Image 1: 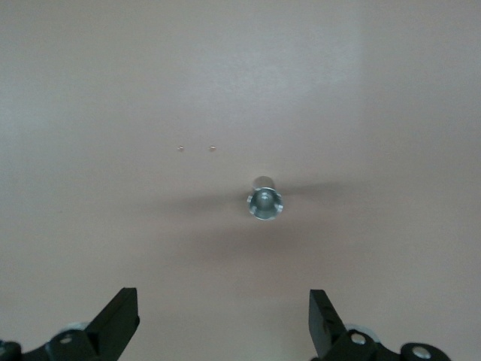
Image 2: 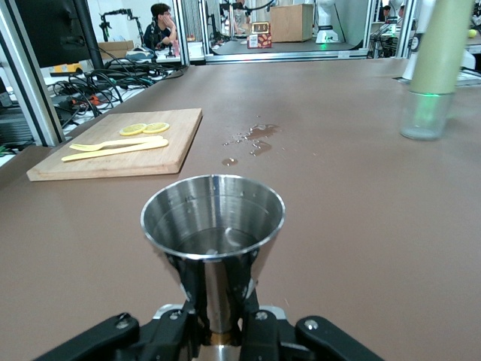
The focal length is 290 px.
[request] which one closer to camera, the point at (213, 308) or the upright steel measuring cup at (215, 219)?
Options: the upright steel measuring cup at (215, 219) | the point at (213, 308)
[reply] the point at (213, 308)
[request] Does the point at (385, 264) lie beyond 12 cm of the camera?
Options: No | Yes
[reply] Yes
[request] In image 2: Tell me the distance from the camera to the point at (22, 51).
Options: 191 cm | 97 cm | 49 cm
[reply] 49 cm
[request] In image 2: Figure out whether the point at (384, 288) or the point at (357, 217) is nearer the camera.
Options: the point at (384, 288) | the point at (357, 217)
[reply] the point at (384, 288)
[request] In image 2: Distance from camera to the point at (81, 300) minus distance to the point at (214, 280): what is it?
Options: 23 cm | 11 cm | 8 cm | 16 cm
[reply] 16 cm
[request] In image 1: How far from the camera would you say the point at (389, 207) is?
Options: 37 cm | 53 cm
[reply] 53 cm
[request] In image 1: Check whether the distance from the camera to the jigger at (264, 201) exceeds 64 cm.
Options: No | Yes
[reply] No
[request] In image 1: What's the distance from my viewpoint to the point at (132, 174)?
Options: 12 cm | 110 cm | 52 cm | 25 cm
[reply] 52 cm
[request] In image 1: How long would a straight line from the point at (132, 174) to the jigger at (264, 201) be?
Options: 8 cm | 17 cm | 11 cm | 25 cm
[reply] 25 cm
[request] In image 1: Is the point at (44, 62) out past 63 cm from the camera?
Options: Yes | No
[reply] No
